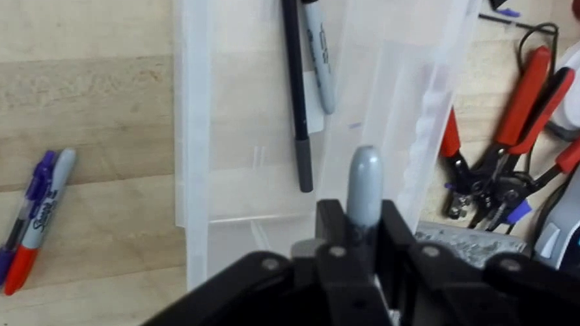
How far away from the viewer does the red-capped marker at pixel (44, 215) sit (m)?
about 0.342 m
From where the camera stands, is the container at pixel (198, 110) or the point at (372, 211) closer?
the point at (372, 211)
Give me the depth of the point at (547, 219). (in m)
about 0.524 m
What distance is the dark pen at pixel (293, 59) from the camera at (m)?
about 0.344 m
